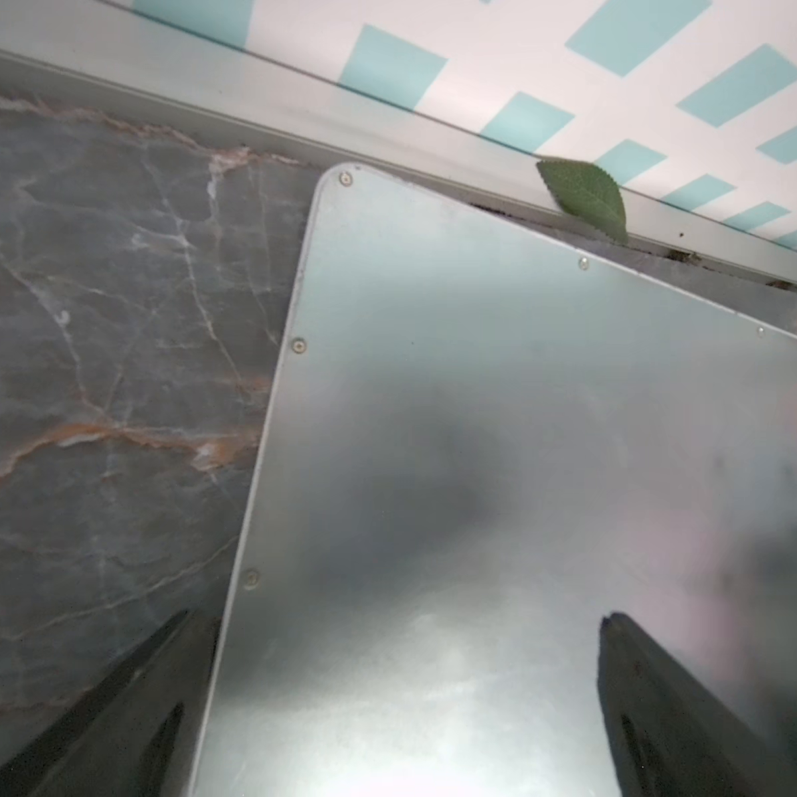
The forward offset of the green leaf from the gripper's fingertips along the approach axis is 15.4 centimeters.
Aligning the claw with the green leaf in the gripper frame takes 8.4 centimeters right and 6.9 centimeters up.
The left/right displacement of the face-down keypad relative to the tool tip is 6.4 centimeters right.
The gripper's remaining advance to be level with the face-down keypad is 6.1 centimeters.
